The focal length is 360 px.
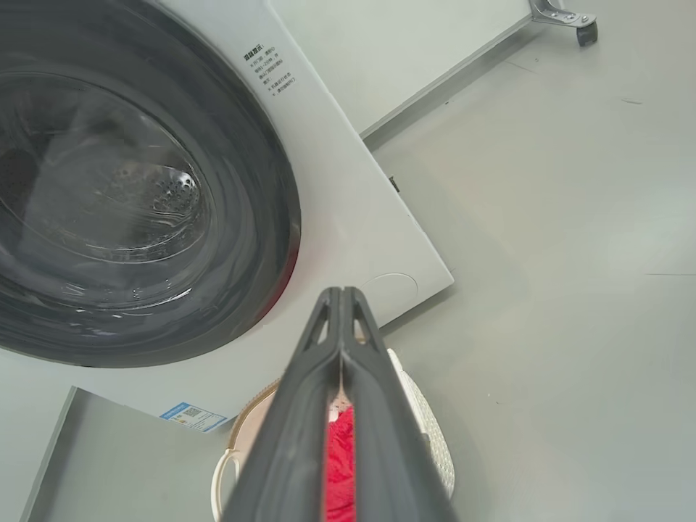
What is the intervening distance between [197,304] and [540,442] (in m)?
0.48

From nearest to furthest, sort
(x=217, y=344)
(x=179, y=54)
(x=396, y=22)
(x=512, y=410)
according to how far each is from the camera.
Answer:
(x=179, y=54) < (x=512, y=410) < (x=217, y=344) < (x=396, y=22)

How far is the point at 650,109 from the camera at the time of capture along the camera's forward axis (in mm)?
641

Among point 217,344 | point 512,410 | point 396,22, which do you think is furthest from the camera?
point 396,22

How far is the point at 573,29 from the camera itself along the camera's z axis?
0.97 metres

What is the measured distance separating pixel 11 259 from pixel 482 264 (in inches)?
27.73

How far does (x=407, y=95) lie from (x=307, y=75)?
752 millimetres

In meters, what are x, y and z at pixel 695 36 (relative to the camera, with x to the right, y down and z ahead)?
(0.690, -0.448, 0.684)

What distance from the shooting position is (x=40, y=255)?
0.48 metres

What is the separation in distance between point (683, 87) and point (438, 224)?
1.632 feet

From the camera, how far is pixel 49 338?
495 mm

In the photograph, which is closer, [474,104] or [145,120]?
[145,120]

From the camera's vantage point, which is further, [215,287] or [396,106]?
[396,106]

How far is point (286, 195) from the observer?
0.44 metres

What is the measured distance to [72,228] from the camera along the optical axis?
48.1 centimetres

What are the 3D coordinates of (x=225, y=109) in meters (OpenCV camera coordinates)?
(-0.125, -0.155, 0.382)

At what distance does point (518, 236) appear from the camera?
63.6 centimetres

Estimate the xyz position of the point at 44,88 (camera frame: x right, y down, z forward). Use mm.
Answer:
(-301, -172, 363)

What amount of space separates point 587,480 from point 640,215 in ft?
1.29

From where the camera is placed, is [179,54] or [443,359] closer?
[179,54]

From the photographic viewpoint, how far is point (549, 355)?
1.545 ft

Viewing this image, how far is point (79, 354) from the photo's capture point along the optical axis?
513mm

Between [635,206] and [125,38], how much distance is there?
2.261 ft
